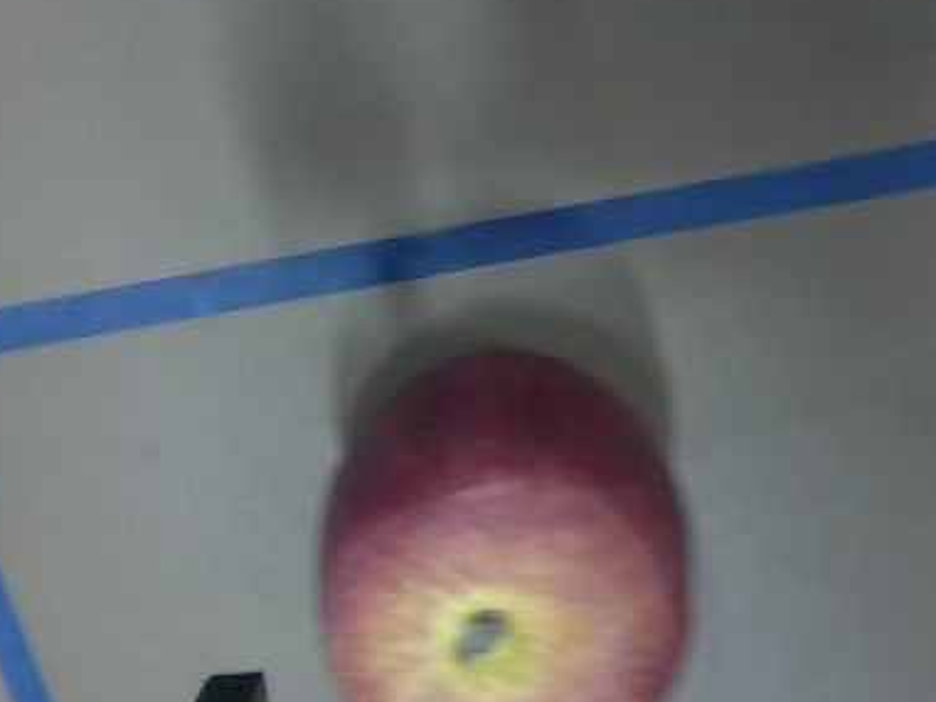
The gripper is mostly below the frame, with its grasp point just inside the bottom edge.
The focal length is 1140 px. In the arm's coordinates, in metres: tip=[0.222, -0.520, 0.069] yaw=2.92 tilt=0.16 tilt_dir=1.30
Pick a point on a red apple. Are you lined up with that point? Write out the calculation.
Red apple: at (506, 609)
Spot straight below the gripper: (595, 548)
Offset right in the image: about -0.016 m
Offset up in the image: about -0.010 m
Image right, in the arm's axes = (cos(yaw), sin(yaw)) = (cos(2.92), sin(2.92)) = (-0.976, 0.220)
Image up, in the arm's axes = (-sin(yaw), cos(yaw)) = (-0.220, -0.976)
Move = offset right * image right + offset up * image up = -0.016 * (-0.976, 0.220) + (-0.010) * (-0.220, -0.976) = (0.018, 0.006) m
Goal = tip + move = (0.222, -0.520) + (0.018, 0.006) = (0.240, -0.514) m
Distance to move = sqrt(0.018^2 + 0.006^2) = 0.019 m
Lined up (within 0.02 m)? 0.019 < 0.02, so yes
